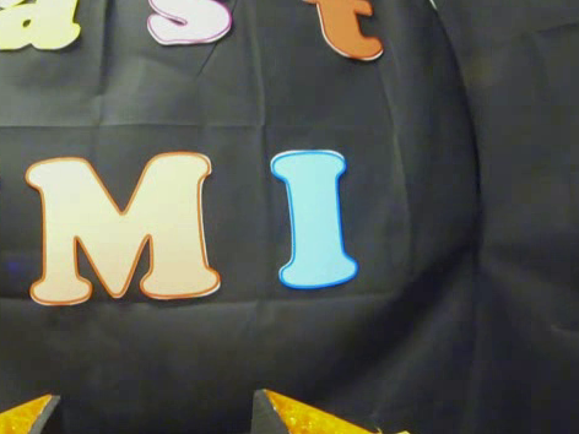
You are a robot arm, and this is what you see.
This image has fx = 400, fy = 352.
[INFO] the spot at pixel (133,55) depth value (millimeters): 757
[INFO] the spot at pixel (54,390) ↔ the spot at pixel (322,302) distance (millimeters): 553
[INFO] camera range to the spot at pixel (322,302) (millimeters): 780
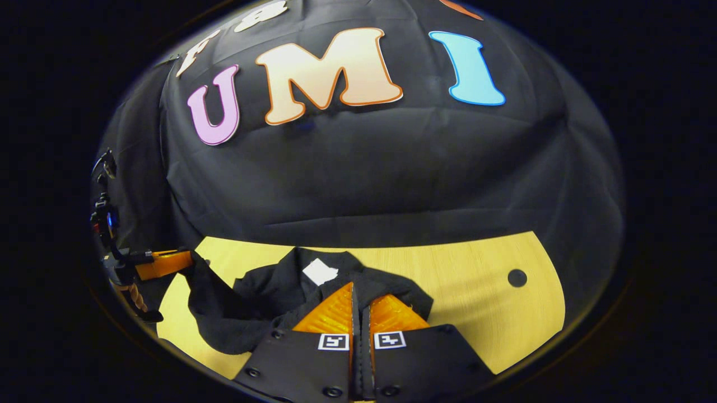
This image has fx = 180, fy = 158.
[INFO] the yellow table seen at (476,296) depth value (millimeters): 253
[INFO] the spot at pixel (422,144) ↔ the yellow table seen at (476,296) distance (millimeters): 406
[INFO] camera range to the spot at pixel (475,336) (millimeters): 186
